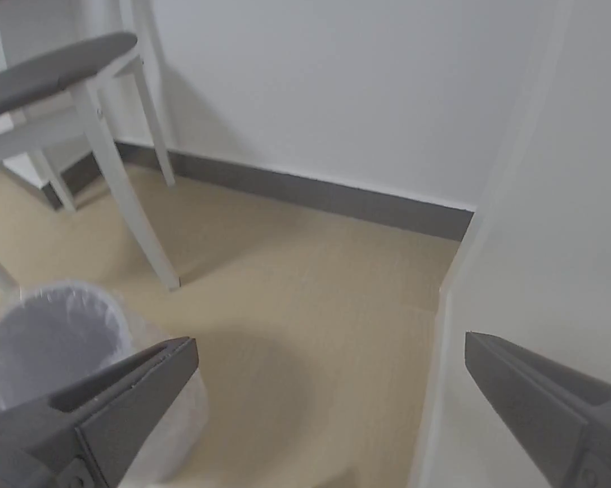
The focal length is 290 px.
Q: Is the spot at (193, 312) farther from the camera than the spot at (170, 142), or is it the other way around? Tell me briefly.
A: the spot at (170, 142)
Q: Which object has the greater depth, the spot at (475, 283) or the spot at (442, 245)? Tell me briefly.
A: My answer is the spot at (442, 245).
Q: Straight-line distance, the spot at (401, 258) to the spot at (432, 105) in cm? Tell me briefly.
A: roughly 31.9 centimetres
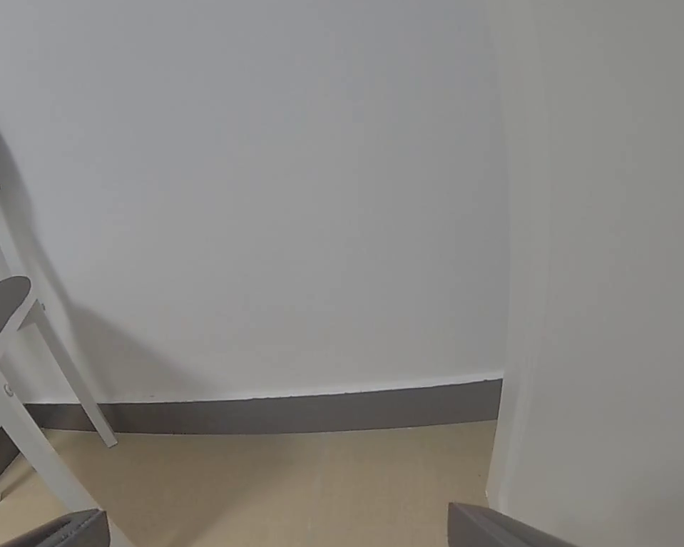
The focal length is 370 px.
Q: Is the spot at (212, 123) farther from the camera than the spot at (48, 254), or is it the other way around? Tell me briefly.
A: the spot at (48, 254)
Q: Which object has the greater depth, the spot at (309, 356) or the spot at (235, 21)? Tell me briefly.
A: My answer is the spot at (309, 356).
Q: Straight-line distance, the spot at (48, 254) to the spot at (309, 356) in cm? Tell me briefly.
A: roughly 51.9 centimetres
